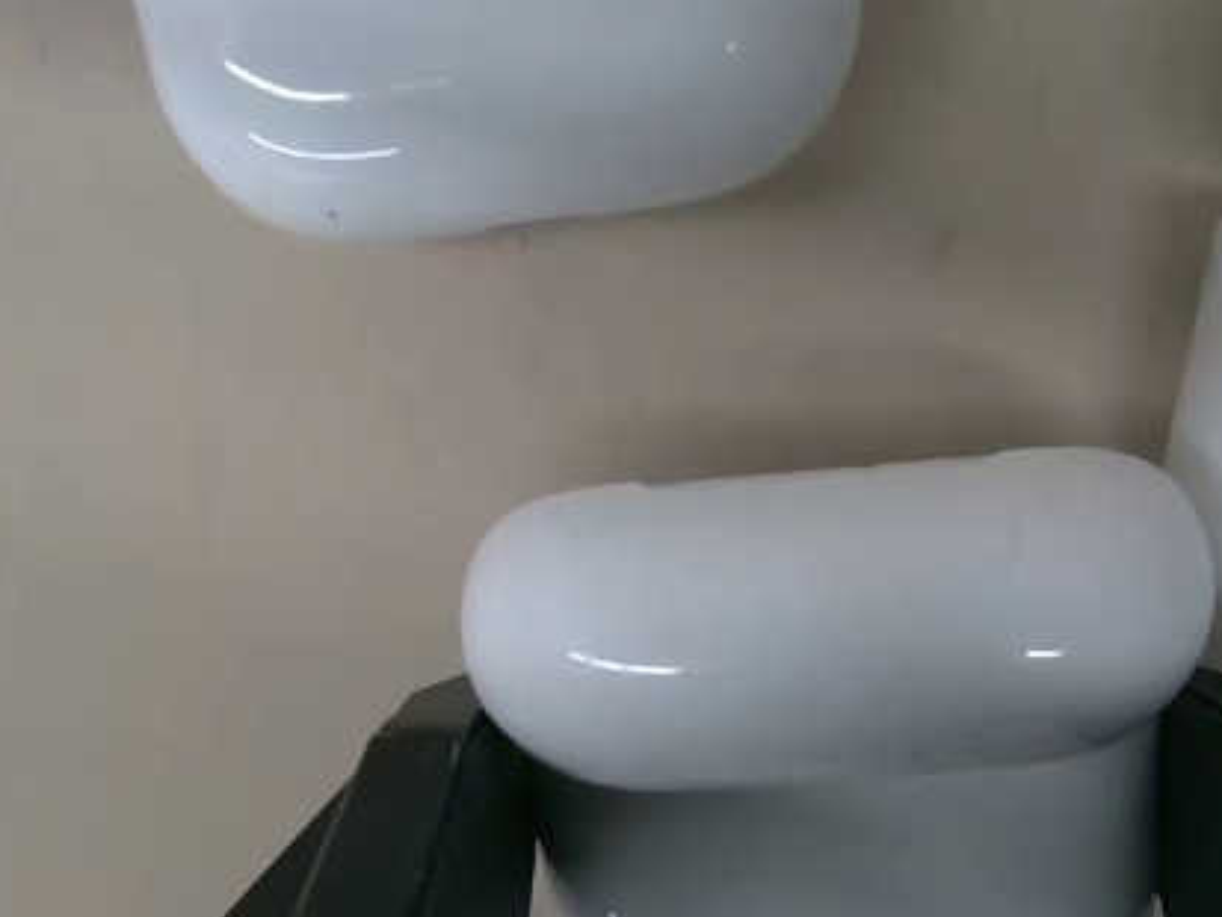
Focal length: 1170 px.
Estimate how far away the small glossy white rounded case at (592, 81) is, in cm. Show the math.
Physical size ≈ 4.0 cm
Opposite edges: (158, 81), (841, 81)
Size in pixels = 841 − 158 = 683 px
Depth = focal length × physical size / size in pixels = 1170 × 4.0 / 683 = 6.9 cm
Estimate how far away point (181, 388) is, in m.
0.093
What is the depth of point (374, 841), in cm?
7.0
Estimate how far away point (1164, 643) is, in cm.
7.6
